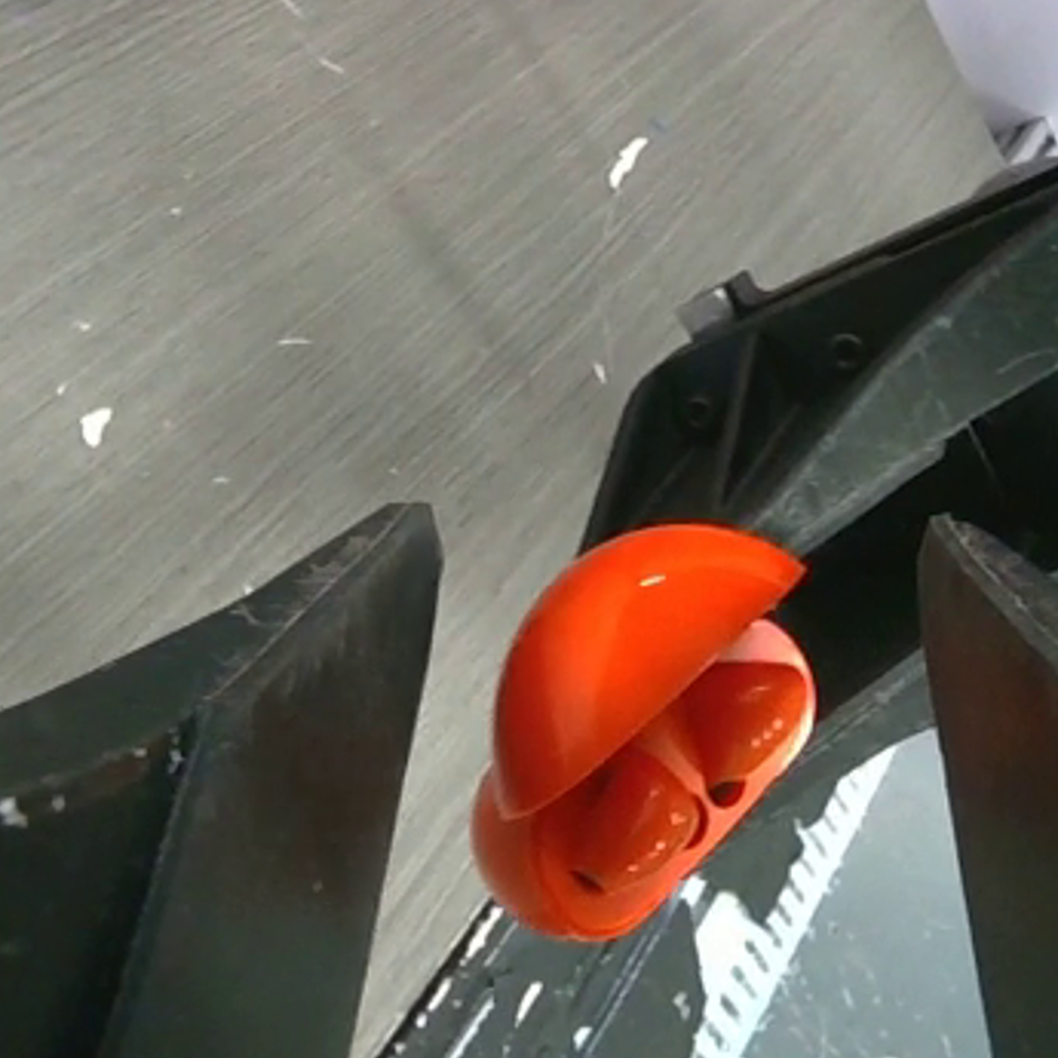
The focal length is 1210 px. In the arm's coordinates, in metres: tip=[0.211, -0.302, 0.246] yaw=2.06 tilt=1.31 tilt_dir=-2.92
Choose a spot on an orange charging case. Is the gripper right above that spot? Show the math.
Orange charging case: pixel (651, 709)
Where the gripper would land: (672, 531)
Error right in the image ~ -0.012 m
Error up in the image ~ -0.022 m
Image right, in the arm's axes = (cos(yaw), sin(yaw)) = (cos(2.06), sin(2.06)) = (-0.470, 0.883)
Image up, in the arm's axes = (-sin(yaw), cos(yaw)) = (-0.883, -0.470)
Move = error right * image right + error up * image up = -0.012 * (-0.470, 0.883) + (-0.022) * (-0.883, -0.470) = (0.025, 0.000) m
Goal = tip + move = (0.211, -0.302) + (0.025, 0.000) = (0.236, -0.302) m
Length of the move = sqrt(0.025**2 + 0.000**2) = 0.025 m
Lined up (within 0.02 m)? 0.025 >= 0.02, so no
